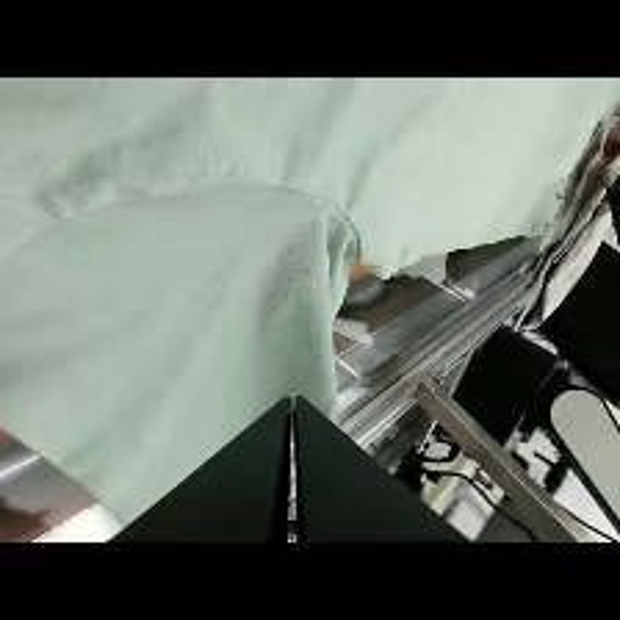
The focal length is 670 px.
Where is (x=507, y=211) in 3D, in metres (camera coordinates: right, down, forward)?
(0.172, -0.085, 0.521)

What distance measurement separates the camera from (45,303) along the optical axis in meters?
0.175

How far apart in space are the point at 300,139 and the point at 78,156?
91 mm

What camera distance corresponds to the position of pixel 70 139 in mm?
152

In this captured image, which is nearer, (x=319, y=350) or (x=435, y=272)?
(x=319, y=350)

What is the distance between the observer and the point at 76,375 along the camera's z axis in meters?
0.204

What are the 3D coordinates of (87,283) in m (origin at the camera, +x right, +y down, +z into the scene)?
(-0.056, -0.010, 0.183)

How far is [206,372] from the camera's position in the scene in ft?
0.886

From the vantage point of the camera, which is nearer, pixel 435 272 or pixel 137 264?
pixel 137 264

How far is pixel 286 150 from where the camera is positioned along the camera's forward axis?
22.4 centimetres

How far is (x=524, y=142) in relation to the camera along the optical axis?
457mm

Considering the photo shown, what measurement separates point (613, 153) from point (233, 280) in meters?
0.709

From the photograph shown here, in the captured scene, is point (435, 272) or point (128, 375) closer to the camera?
point (128, 375)

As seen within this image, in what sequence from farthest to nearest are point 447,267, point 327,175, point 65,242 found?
point 447,267 > point 327,175 > point 65,242

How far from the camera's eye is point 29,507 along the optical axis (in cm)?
24.0

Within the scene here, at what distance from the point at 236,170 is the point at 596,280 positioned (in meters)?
1.864

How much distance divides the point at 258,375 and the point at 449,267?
26.8cm

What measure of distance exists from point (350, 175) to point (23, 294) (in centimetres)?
14.5

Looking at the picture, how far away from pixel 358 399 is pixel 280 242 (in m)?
0.278

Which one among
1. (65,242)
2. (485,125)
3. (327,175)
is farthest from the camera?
(485,125)

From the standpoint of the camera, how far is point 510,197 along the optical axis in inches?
19.86

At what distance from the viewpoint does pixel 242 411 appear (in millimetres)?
322

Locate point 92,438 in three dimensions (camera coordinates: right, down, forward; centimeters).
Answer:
(-6.8, 4.1, 23.1)
